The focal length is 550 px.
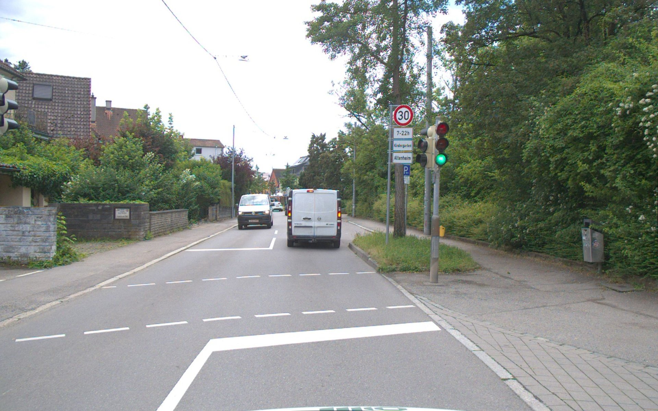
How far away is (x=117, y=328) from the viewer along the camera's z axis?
6848 millimetres

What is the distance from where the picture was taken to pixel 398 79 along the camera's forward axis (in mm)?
17617

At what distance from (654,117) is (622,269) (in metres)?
2.93

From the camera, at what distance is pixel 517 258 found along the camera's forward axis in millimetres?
15196

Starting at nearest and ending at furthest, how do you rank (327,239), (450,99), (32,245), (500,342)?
(500,342)
(32,245)
(327,239)
(450,99)

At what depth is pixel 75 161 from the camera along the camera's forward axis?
26.5 metres

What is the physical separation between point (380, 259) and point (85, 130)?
3217 cm

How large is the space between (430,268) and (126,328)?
768 centimetres

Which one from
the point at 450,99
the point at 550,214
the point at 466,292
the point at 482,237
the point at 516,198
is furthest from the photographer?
the point at 450,99

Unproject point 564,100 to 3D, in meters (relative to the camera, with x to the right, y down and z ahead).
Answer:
(5.79, -2.45, 13.91)

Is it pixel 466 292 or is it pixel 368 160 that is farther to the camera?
pixel 368 160

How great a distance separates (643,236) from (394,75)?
31.1 ft

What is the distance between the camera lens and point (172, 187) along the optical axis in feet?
97.0

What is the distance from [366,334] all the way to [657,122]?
6724 mm

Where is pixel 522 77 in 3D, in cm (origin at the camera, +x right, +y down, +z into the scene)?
(546, -343, 1603)

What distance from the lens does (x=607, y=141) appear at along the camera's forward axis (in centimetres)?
1105

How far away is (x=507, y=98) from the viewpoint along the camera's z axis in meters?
15.9

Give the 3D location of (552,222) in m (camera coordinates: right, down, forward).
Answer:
(5.55, 0.48, 14.10)

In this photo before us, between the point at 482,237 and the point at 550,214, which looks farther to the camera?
the point at 482,237

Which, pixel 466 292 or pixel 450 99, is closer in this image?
pixel 466 292

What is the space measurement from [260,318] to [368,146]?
135 ft

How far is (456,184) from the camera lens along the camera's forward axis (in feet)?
85.8

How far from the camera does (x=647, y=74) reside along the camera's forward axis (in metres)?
9.83
